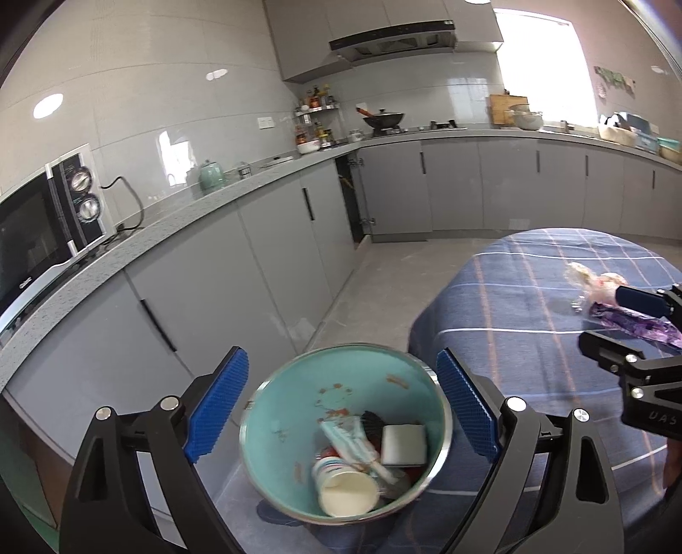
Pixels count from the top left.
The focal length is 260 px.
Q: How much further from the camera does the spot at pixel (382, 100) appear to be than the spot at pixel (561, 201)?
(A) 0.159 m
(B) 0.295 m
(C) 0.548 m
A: (C) 0.548 m
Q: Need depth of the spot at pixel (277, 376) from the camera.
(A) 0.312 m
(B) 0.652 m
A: (A) 0.312 m
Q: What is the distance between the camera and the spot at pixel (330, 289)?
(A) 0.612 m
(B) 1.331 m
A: (B) 1.331 m
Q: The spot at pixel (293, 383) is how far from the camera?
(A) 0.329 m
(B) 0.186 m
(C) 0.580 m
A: (A) 0.329 m
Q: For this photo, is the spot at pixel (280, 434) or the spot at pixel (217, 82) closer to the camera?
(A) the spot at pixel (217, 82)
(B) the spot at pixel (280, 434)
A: (B) the spot at pixel (280, 434)
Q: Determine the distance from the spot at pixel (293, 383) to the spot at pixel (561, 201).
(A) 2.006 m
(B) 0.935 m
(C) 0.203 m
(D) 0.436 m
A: (A) 2.006 m
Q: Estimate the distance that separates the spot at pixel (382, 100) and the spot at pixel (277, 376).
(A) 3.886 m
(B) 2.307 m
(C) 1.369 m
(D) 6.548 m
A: (B) 2.307 m
